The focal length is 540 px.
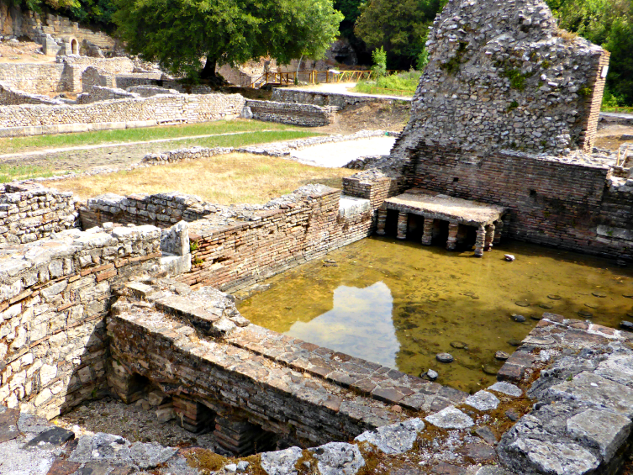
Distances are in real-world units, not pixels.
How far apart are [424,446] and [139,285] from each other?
12.5ft

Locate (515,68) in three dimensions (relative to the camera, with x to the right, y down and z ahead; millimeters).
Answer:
(4399, -3750, 12281)

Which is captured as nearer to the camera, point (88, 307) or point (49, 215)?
point (88, 307)

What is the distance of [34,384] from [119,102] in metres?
17.3

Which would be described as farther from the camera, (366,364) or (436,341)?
(436,341)

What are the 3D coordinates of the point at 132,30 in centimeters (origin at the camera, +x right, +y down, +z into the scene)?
(-961, -1079, 2764)

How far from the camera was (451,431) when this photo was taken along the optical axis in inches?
134

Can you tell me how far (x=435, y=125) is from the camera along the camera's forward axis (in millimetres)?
13307

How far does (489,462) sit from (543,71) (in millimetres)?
10878

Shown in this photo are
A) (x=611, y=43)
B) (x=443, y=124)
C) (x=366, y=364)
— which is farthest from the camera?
(x=611, y=43)

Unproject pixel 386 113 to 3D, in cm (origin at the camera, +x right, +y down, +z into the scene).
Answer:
(312, -562, 2468)

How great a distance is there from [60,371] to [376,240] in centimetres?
768

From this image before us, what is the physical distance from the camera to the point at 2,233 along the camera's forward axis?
8.03m

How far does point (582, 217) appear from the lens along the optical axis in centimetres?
1155

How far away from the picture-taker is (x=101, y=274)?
5631mm

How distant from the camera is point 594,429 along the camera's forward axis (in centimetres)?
302

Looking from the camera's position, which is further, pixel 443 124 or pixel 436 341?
pixel 443 124

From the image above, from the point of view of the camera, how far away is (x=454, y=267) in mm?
10366

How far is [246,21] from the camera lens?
88.6 ft

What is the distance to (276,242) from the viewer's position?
9.47 metres

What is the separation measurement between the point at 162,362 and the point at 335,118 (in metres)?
21.0

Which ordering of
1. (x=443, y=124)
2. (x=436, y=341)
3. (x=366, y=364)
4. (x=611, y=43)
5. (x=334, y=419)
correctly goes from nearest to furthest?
(x=334, y=419) → (x=366, y=364) → (x=436, y=341) → (x=443, y=124) → (x=611, y=43)

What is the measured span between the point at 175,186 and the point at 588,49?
9.37 meters
